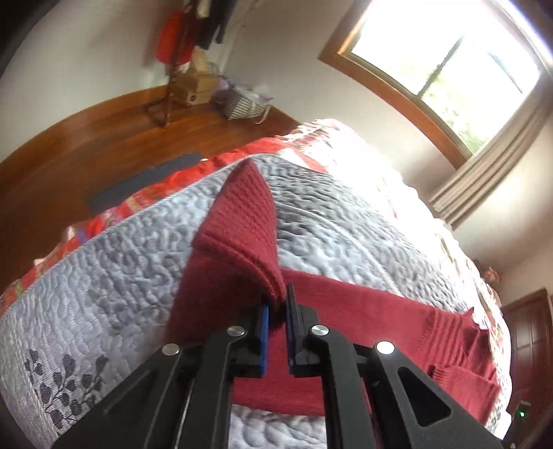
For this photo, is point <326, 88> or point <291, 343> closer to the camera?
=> point <291, 343>
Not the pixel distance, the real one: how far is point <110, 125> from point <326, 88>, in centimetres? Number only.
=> 180.3
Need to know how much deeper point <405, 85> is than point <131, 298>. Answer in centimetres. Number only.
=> 90.8
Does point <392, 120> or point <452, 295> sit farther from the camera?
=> point <392, 120>
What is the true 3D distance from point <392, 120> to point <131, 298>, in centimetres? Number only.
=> 179.9
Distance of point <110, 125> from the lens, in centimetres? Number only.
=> 113.9
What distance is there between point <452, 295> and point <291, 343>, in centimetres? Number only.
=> 45.0
